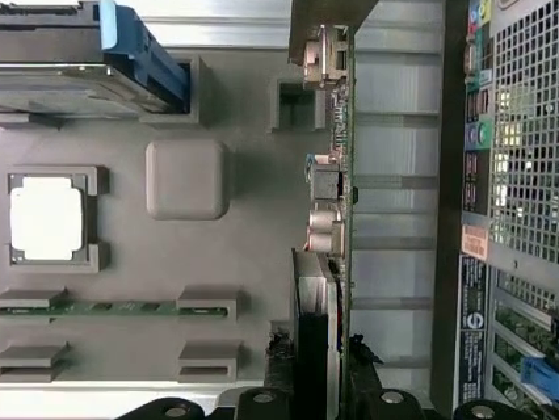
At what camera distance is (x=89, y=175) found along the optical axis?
31.6cm

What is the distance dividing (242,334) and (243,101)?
148 mm

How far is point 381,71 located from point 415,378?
203 millimetres

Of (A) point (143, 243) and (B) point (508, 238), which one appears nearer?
(B) point (508, 238)

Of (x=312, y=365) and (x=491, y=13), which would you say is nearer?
(x=312, y=365)

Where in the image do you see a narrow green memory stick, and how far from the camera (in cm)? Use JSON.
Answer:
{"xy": [112, 305], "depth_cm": 32.4}

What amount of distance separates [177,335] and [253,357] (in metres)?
0.05

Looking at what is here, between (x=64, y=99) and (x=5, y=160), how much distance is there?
0.11 meters

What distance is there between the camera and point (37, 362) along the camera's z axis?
31.2cm

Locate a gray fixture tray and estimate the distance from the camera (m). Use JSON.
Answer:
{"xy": [243, 272], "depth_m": 0.334}

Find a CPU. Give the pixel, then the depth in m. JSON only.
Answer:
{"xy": [49, 217], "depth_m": 0.313}

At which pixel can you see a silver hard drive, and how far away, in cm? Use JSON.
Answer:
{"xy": [21, 45], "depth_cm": 17.3}

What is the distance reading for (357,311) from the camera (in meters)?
0.34

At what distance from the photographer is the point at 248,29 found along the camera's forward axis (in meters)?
0.33

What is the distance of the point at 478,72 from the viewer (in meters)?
0.29

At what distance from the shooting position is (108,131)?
1.063ft

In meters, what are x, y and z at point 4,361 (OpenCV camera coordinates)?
(-0.164, 0.090, 0.312)

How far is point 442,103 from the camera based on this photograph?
311 millimetres

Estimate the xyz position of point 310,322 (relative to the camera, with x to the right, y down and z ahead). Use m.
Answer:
(0.008, 0.029, 0.135)

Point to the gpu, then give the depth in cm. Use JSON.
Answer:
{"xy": [328, 227], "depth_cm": 15.4}

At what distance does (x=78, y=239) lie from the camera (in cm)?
31.4

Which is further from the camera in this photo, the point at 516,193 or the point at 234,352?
the point at 234,352
